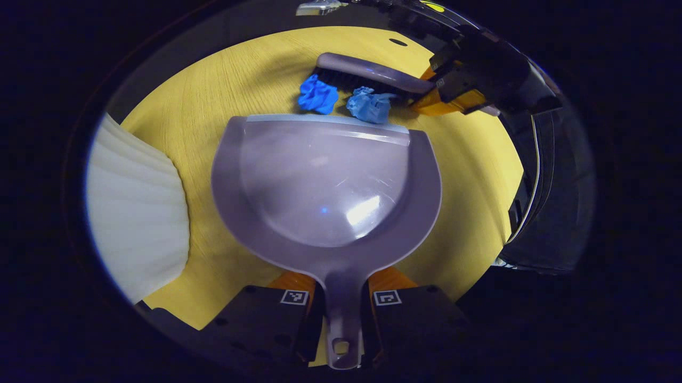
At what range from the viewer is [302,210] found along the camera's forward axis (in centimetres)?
15.9

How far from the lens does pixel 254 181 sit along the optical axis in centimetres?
15.4

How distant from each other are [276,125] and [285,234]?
128mm

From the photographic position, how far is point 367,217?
0.543 ft

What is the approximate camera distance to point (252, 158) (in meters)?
0.16

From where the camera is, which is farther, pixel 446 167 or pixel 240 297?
pixel 446 167

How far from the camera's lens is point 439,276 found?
0.21 metres

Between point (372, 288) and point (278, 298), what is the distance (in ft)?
0.18

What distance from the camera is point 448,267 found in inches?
8.50

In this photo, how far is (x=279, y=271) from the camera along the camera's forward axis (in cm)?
17.1

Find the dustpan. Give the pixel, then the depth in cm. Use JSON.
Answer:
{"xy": [324, 186], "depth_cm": 16.6}

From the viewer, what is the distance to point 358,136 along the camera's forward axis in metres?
0.17

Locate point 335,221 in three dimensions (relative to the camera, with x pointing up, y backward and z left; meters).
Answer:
(-0.029, -0.161, 0.004)

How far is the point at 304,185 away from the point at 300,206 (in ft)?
0.08

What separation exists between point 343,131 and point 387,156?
56 millimetres

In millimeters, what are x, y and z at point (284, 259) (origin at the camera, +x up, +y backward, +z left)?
(-56, -115, 42)

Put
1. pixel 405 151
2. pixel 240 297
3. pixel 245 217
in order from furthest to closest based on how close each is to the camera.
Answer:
pixel 405 151, pixel 245 217, pixel 240 297

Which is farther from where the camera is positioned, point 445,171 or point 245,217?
point 445,171
